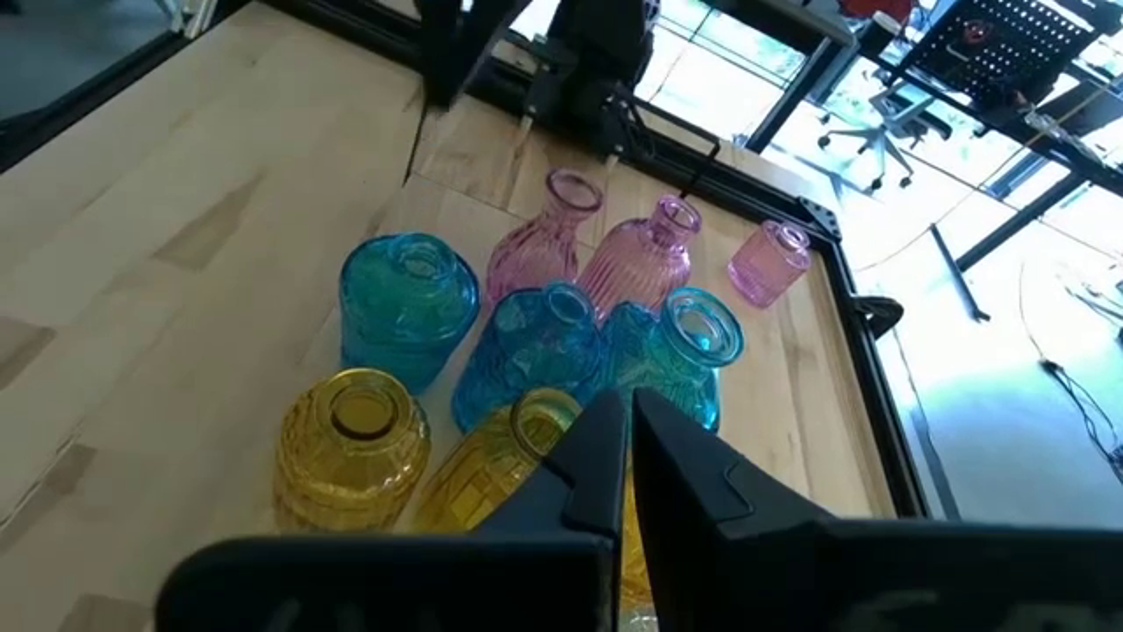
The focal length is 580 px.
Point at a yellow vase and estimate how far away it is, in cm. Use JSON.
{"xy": [353, 446], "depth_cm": 21.3}
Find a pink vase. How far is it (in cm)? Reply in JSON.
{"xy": [532, 262], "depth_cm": 36.5}
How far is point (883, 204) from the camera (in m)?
3.346
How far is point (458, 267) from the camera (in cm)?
29.9
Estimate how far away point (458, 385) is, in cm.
32.3
